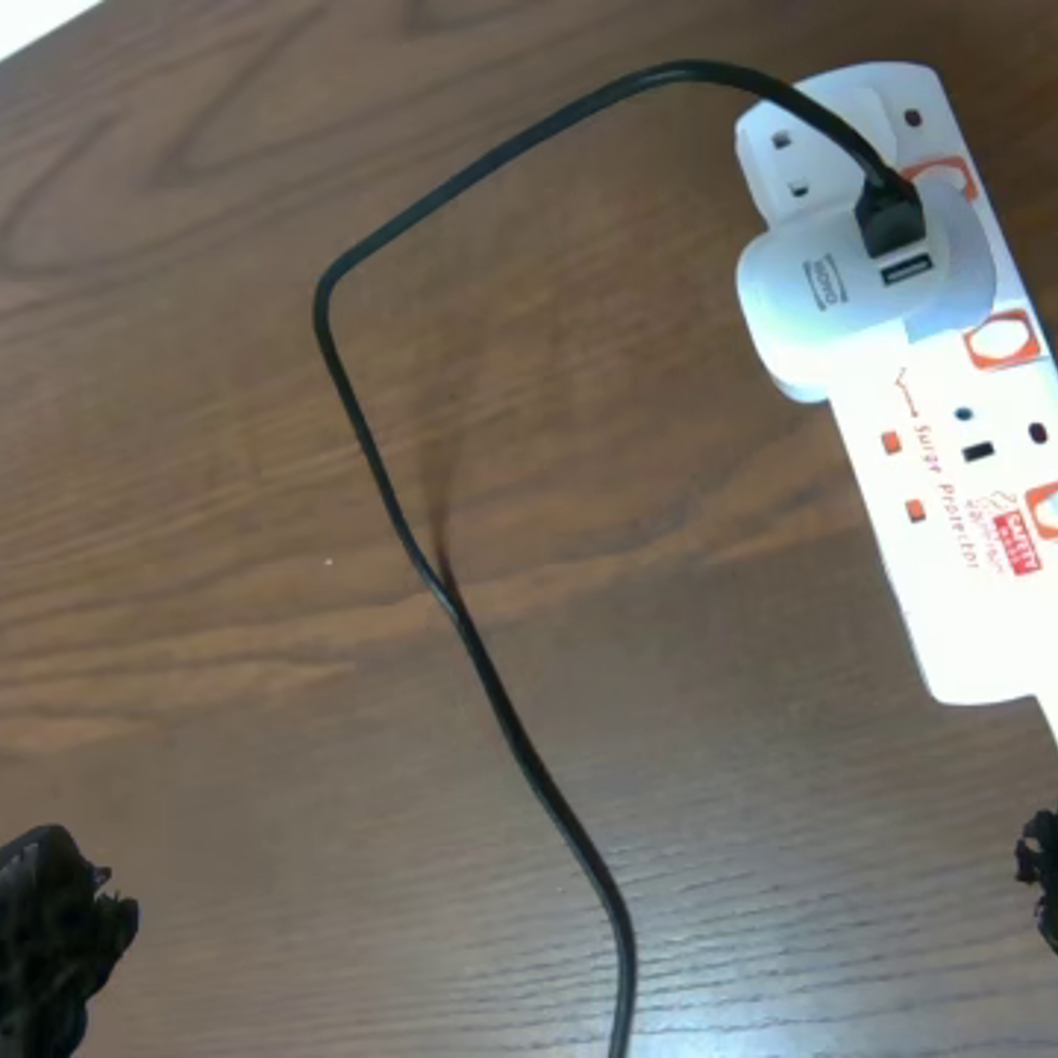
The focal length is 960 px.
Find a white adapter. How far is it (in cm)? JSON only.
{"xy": [900, 336], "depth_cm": 26.4}
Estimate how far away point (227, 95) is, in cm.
42.6
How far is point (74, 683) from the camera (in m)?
0.417
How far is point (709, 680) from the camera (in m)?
0.325
